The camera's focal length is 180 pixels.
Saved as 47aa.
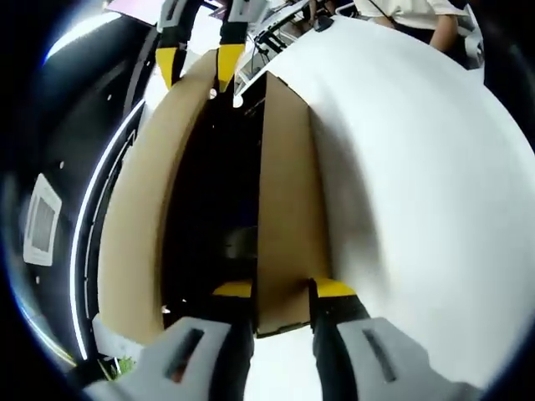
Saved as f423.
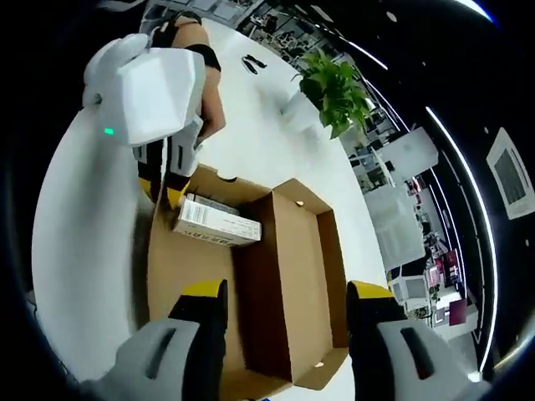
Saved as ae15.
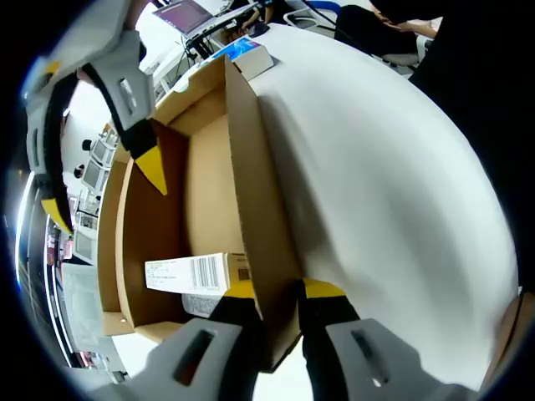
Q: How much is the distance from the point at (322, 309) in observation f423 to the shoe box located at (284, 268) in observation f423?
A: 12.8 cm
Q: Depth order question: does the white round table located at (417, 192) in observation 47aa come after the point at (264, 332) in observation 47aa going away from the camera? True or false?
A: true
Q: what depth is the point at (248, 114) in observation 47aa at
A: 23.9 cm
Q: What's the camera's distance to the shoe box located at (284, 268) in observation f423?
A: 22.9 cm
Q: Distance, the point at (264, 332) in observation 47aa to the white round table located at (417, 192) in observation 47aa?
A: 15.8 cm
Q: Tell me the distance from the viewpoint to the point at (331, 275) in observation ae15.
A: 13.4 cm
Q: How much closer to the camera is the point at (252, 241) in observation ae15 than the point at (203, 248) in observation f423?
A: 16.4 cm
